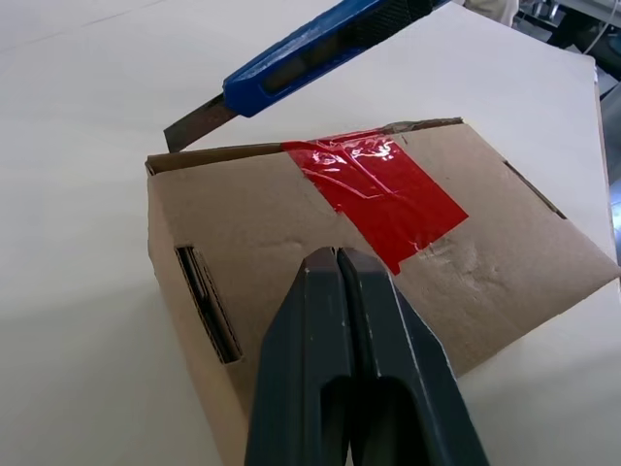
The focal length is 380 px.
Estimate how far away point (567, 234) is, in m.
0.145
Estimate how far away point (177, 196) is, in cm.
11.0
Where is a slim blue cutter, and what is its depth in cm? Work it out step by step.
Position in the image: (315, 53)
Edge pixels: (287, 37), (312, 80)
Apparent size = sqrt((312 - 287)^2 + (80 - 37)^2) = 50 px
True size: about 1.5 cm
Depth = focal length * true size / apparent size = 380 * 1.5 / 50 = 11.4 cm
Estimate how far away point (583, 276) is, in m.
0.132
